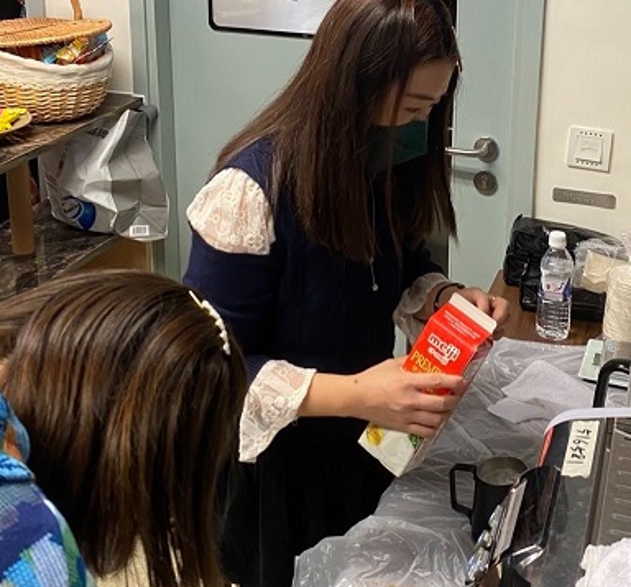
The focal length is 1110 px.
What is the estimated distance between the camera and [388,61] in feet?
4.67

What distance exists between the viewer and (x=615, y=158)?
7.44 feet

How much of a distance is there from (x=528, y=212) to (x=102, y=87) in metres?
1.11

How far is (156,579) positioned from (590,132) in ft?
5.19

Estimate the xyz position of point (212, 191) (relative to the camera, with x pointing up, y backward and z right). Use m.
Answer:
(0.13, -1.47, -0.14)

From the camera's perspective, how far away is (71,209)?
9.82 ft

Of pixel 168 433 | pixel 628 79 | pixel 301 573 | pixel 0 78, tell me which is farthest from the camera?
pixel 0 78

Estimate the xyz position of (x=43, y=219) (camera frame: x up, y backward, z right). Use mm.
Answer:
(206, -3111, -758)

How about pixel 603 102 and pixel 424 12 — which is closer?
pixel 424 12

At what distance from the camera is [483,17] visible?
7.99 ft

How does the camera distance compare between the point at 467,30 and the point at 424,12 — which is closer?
the point at 424,12

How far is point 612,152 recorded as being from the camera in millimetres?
2266

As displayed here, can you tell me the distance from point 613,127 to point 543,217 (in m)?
0.25

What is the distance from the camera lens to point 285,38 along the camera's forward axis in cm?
271

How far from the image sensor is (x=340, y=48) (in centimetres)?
142

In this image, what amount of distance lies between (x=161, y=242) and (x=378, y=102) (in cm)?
168

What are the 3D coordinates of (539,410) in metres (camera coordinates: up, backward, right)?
(-0.17, -1.62, 0.33)

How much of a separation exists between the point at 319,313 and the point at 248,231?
18 centimetres

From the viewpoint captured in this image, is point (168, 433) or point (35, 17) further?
point (35, 17)

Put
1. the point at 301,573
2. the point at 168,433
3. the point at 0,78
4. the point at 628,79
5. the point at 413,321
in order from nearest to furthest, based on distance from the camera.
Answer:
the point at 168,433 → the point at 301,573 → the point at 413,321 → the point at 628,79 → the point at 0,78

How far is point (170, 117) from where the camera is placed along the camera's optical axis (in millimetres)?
2911

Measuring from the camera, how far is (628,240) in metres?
2.15

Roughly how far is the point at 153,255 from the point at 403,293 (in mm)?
1471
